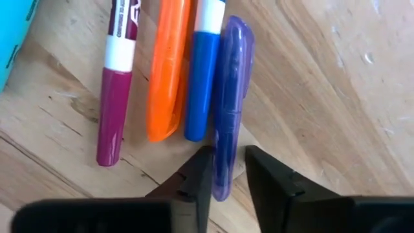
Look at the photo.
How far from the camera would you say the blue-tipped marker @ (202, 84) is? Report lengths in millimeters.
~77 millimeters.

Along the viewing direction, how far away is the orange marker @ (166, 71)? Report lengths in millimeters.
~77 millimeters.

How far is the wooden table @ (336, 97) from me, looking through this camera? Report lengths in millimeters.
~93 millimeters.

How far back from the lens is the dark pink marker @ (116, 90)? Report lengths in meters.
~0.078 meters.

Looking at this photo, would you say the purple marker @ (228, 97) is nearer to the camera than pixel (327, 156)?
Yes.

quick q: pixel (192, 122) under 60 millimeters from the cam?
No.

